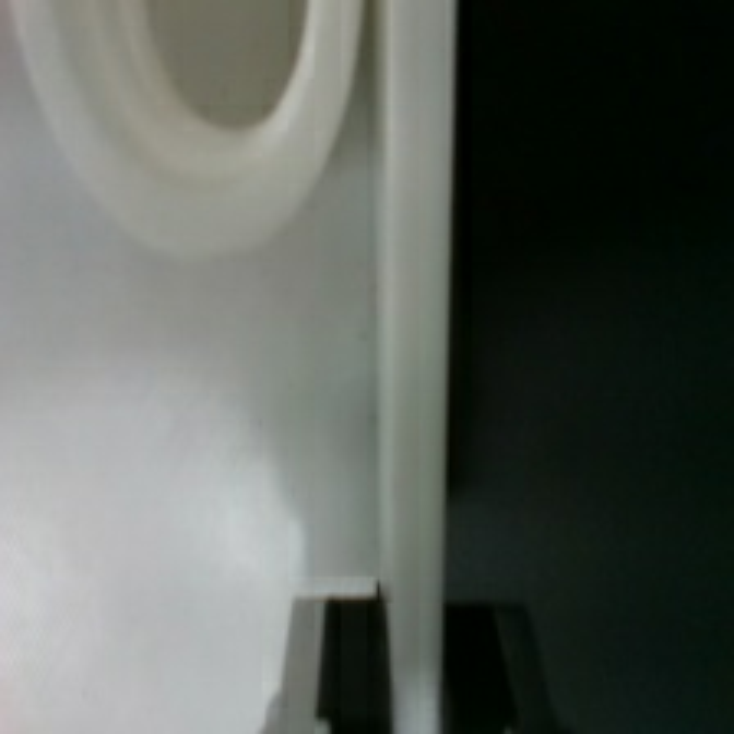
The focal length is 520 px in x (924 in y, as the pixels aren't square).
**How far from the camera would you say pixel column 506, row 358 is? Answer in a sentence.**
I'd say 118 mm.

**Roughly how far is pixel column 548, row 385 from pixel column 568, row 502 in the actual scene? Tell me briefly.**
Roughly 19 mm in a straight line.

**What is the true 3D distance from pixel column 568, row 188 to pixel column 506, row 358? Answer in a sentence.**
That's roughly 24 mm.

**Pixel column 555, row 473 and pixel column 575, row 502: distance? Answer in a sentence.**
I get 7 mm.

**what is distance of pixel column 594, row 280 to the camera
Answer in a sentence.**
Its depth is about 116 mm.

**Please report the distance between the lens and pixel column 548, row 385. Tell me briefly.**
120 mm, roughly.

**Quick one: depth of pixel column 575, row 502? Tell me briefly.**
Maybe 126 mm.

